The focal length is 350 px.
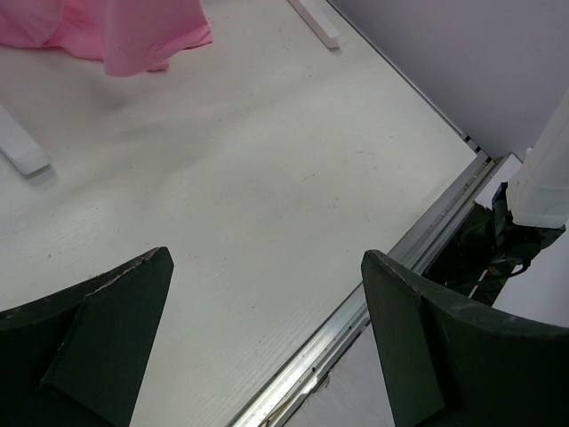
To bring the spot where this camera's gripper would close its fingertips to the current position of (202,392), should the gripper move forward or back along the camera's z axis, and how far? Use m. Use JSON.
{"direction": "forward", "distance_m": 0.198}

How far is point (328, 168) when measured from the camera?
0.525m

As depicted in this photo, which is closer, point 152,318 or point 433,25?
point 152,318

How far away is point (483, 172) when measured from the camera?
66.3 centimetres

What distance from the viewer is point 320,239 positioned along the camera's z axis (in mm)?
468

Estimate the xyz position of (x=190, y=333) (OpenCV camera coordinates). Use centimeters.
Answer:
(-9.2, 12.2, 36.6)

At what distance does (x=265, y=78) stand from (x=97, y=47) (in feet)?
0.793

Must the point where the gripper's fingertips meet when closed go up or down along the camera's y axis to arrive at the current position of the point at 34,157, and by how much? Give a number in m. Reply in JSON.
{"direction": "up", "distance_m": 0.081}

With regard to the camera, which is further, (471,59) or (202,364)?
(471,59)

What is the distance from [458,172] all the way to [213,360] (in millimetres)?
525

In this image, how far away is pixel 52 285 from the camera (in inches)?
13.46

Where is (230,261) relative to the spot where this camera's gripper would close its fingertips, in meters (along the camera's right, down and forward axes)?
(-0.050, 0.037, 0.265)

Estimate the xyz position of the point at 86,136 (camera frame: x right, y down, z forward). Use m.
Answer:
(-0.231, -0.097, 0.418)

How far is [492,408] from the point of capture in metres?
0.063

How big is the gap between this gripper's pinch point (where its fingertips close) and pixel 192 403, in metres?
0.266

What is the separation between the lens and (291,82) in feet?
1.888

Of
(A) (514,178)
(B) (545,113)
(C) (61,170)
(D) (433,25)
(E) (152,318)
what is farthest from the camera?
(D) (433,25)

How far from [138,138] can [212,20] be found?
0.884 ft

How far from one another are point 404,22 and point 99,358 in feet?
2.627

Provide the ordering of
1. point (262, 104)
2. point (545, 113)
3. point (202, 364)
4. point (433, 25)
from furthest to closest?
point (433, 25), point (545, 113), point (262, 104), point (202, 364)

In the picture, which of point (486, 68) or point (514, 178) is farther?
point (486, 68)

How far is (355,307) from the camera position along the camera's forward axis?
445 millimetres

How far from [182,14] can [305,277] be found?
0.326 meters

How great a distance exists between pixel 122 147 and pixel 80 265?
15.3cm

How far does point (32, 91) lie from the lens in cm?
41.7

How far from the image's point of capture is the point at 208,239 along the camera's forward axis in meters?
0.416

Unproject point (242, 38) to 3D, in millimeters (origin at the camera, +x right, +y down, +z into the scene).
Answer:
(-59, -297, 579)
